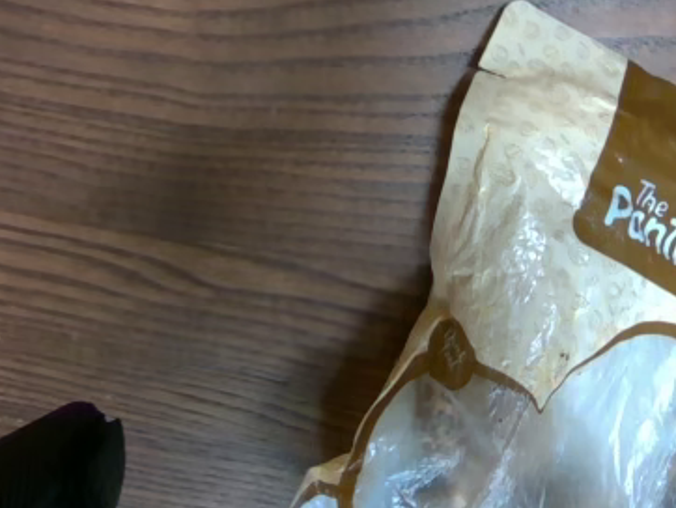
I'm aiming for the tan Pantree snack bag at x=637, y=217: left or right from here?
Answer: right
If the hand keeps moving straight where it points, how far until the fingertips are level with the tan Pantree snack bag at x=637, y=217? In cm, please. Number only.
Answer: 9.4
